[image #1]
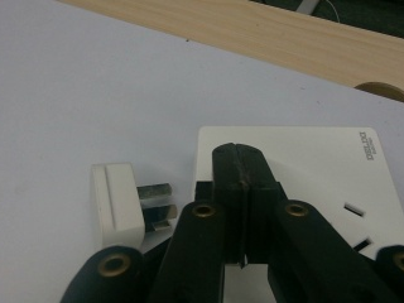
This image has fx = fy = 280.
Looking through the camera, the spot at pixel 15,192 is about 14.9cm away.
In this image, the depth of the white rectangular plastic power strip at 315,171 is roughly 11.6cm.
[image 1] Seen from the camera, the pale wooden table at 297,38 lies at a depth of 23.1cm.
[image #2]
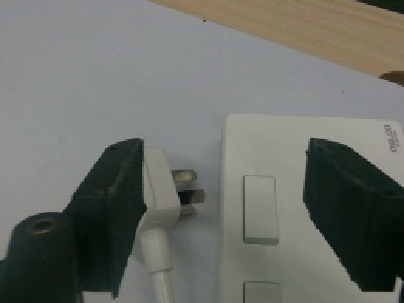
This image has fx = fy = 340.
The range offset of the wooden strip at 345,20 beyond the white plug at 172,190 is 12.3cm.
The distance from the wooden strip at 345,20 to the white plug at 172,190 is 21.3cm.
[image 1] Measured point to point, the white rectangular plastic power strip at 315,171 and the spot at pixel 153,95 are 11.1cm apart.
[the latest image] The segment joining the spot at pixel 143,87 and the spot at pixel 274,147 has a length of 9.4cm.
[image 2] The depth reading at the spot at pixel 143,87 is 20.6cm.
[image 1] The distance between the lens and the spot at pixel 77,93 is 18.4cm.
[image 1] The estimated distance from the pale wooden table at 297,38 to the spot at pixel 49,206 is 22.1cm.
